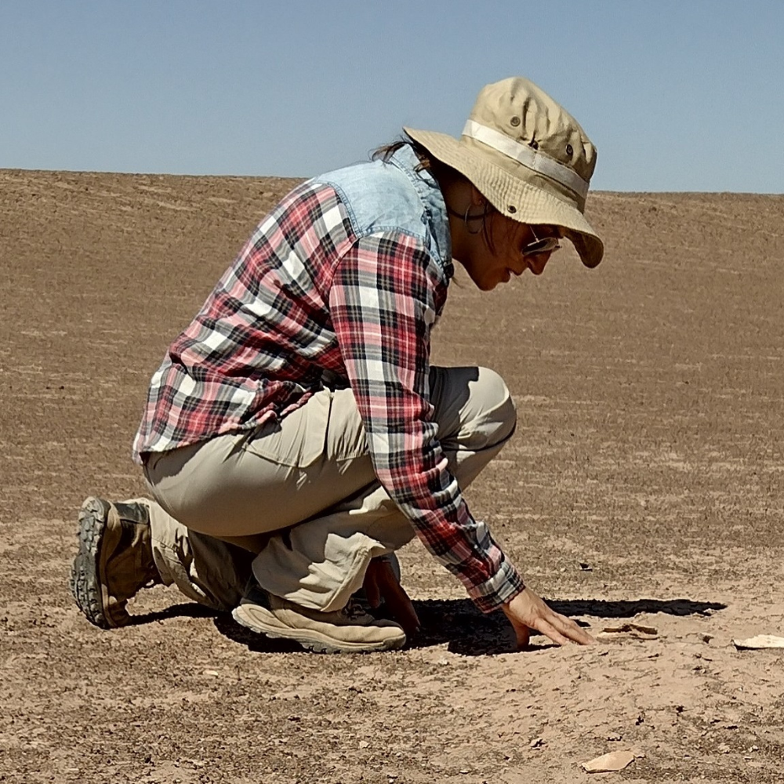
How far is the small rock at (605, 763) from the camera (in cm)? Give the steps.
Edge pixels: (581, 767), (635, 757)
Physical span ≈ 10.6 cm
Apparent span = sqrt((635 - 581)^2 + (767 - 757)^2) = 55 px
Focal length ≈ 1370 px
Depth = focal length * physical span / apparent span = 1370 * 10.6 / 55 = 264.0 cm
